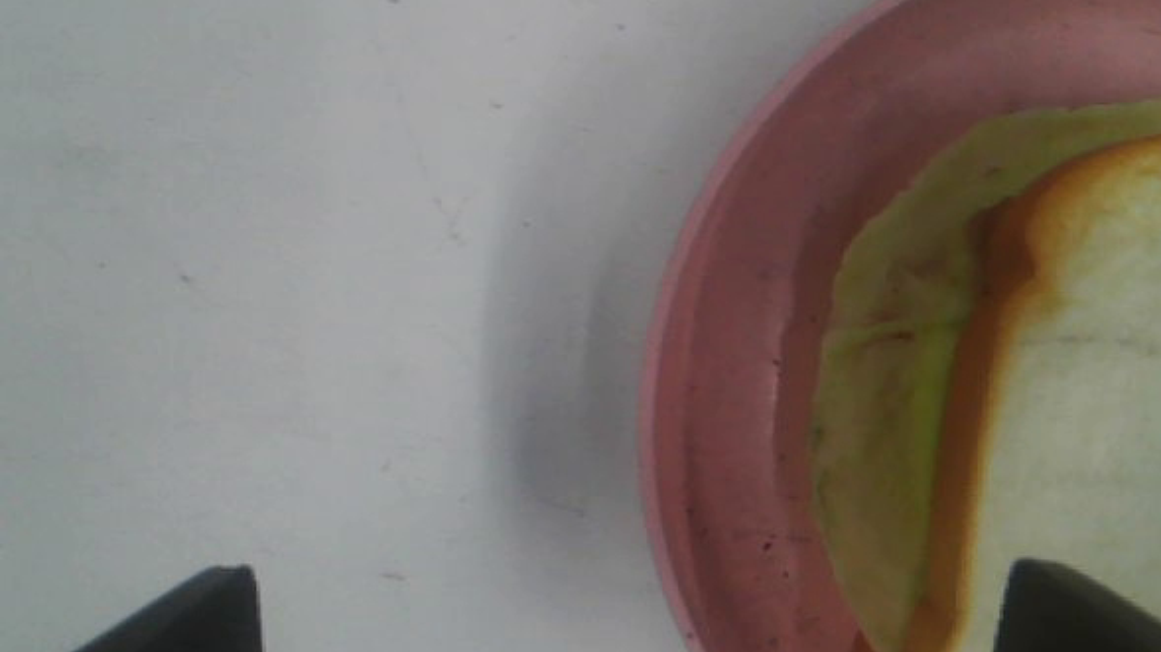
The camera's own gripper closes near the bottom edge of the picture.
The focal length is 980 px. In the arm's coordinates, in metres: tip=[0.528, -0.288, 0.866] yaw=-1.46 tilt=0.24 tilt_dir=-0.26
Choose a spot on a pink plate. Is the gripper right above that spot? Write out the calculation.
Pink plate: at (1071, 24)
Spot straight below the gripper: (576, 445)
Gap right in the picture ≈ 0.107 m
Gap up in the picture ≈ 0.096 m
Picture right, in the arm's axes = (cos(yaw), sin(yaw)) = (cos(-1.46), sin(-1.46)) = (0.111, -0.994)
Picture up, in the arm's axes = (-sin(yaw), cos(yaw)) = (0.994, 0.111)
Move = gap right × picture right + gap up × picture up = 0.107 × (0.111, -0.994) + 0.096 × (0.994, 0.111) = (0.107, -0.096) m
Target = tip + move = (0.528, -0.288) + (0.107, -0.096) = (0.635, -0.384) m
Length of the move = √(0.107² + (-0.096)²) = 0.144 m
Lined up (within 0.02 m)? 0.144 ≥ 0.02, so no
